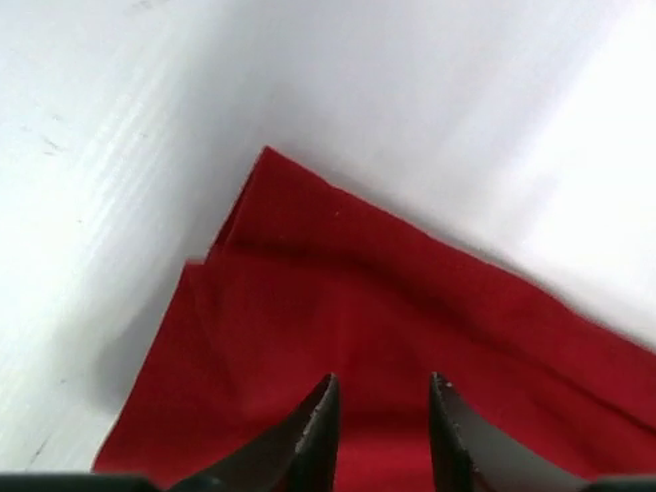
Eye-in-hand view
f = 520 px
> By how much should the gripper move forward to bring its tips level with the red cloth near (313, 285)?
5.1 cm
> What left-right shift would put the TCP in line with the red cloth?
left: 2.5 cm
